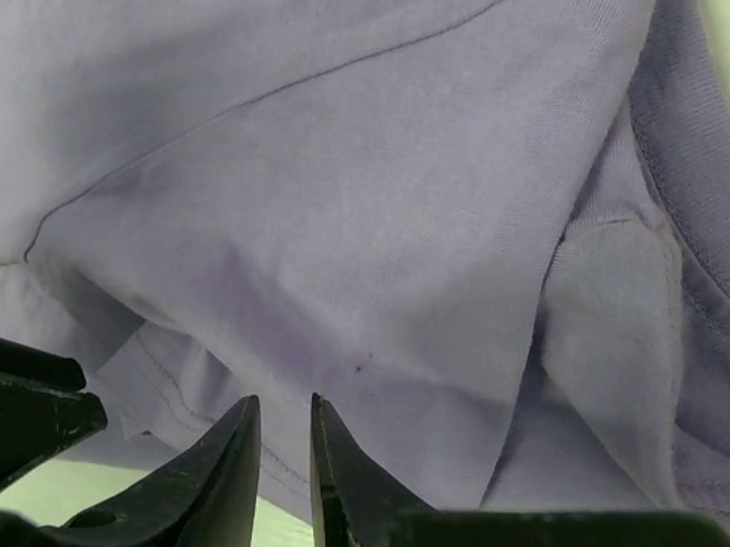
Q: Are my finger tips less than 5cm off from the cloth near (430, 206)?
A: No
